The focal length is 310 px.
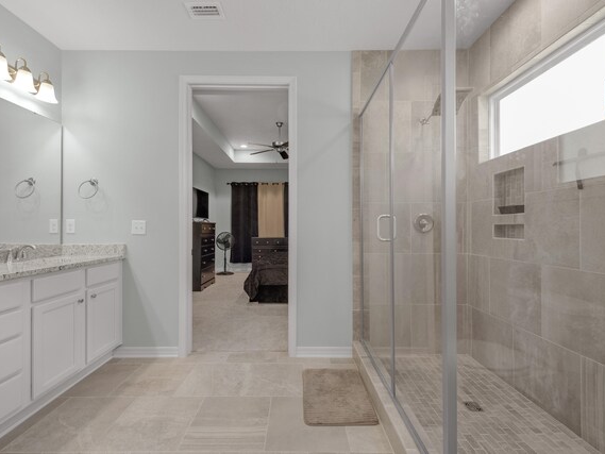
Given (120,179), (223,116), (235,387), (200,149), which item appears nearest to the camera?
(235,387)

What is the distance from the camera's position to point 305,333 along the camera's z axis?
2634 mm

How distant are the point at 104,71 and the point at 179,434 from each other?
110 inches

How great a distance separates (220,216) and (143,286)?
210 inches

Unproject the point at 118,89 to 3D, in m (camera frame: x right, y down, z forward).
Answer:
(-1.55, -1.16, 2.59)

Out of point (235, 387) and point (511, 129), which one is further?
point (235, 387)

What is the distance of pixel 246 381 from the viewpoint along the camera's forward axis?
2.19 m

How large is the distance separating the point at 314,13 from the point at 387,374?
2.44m

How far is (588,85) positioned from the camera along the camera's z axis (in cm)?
94

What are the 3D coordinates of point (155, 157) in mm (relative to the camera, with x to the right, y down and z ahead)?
(-1241, -584, 2603)

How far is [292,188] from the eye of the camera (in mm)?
2641

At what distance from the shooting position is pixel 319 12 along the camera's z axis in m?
2.18

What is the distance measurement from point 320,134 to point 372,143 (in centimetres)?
55

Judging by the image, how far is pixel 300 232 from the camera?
8.68ft

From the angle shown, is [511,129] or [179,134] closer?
[511,129]

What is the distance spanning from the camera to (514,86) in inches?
43.7

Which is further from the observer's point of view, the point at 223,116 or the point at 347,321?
the point at 223,116

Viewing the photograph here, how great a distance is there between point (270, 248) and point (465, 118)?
467 centimetres

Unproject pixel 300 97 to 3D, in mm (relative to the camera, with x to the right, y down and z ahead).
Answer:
(-20, -1103, 2646)

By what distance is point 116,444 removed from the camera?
5.09 ft

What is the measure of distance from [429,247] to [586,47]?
795 mm

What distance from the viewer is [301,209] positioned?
2.65 m

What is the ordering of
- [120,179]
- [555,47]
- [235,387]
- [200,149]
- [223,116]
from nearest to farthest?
[555,47]
[235,387]
[120,179]
[223,116]
[200,149]
